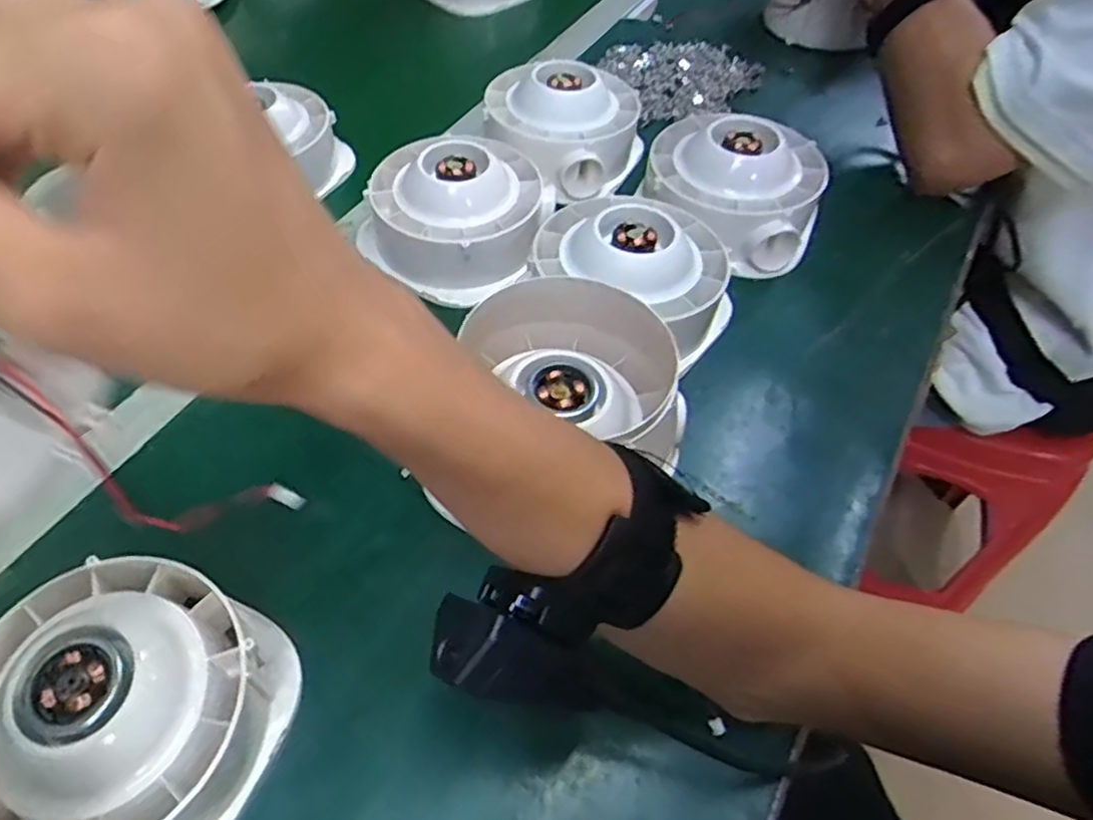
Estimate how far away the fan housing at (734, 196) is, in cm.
54.2
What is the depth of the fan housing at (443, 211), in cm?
53.7
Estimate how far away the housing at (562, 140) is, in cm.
58.3
